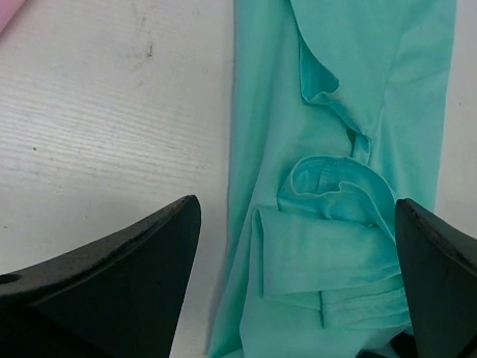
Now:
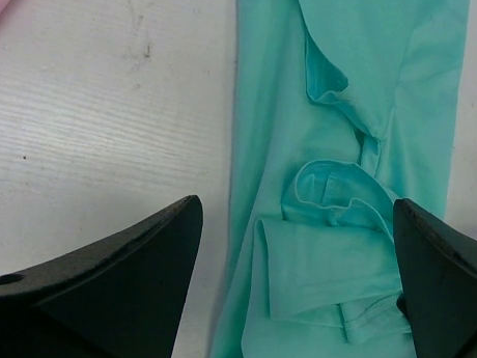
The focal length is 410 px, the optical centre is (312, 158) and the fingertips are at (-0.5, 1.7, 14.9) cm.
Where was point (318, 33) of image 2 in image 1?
[311, 38]
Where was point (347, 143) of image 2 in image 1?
[340, 140]
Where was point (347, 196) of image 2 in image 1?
[340, 188]
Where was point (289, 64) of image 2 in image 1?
[284, 66]
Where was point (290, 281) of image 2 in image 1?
[283, 267]
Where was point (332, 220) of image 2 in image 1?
[326, 212]
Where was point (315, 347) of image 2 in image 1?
[308, 332]
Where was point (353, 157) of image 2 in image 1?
[345, 151]
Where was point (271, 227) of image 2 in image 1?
[267, 217]
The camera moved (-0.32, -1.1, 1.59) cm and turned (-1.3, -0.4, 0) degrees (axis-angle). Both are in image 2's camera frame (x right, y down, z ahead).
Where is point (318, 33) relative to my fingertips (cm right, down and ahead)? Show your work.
Same point in image 1: (311, 38)
Lens distortion: small
With the camera's turn undone = (311, 38) rotated by (1.3, 0.4, 0) degrees = (314, 28)
Shift in y = 28 - 33 = -5 px, too small to triangulate
Depth by eye ≈ 29.5 cm
Right of the camera = (x - centre x) · depth / focal length = (318 - 312) · 29.5 / 410 = 0.4 cm
Down from the camera = (y - centre y) · depth / focal length = (33 - 158) · 29.5 / 410 = -9.0 cm
Offset = (right, down, depth) - fingertips = (0.4, -9.0, 29.5) - (-0.5, 1.7, 14.9) = (0.9, -10.7, 14.6) cm
Between the fingers? no
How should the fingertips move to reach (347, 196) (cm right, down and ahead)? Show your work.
Same point in image 1: (340, 188)
Lens distortion: small
With the camera's turn undone = (340, 188) rotated by (1.3, 0.4, 0) degrees = (343, 179)
Shift in y = 179 - 196 = -17 px
Pixels from centre = 179 - 158 = 21 px
Depth = (focal length · move down - pixels from centre · move ahead) / shift = (410 · (-1.1) - 21 · 1.59) / (-17) = (-451 - 33.39) / (-17) = -484.39 / (-17) = 28.5 cm
Right of the camera = (x - centre x) · depth / focal length = (347 - 312) · 28.5 / 410 = 2.4 cm
Down from the camera = (y - centre y) · depth / focal length = (196 - 158) · 28.5 / 410 = 2.6 cm
Offset = (right, down, depth) - fingertips = (2.4, 2.6, 28.5) - (-0.5, 1.7, 14.9) = (2.9, 0.9, 13.6) cm
Between the fingers? no
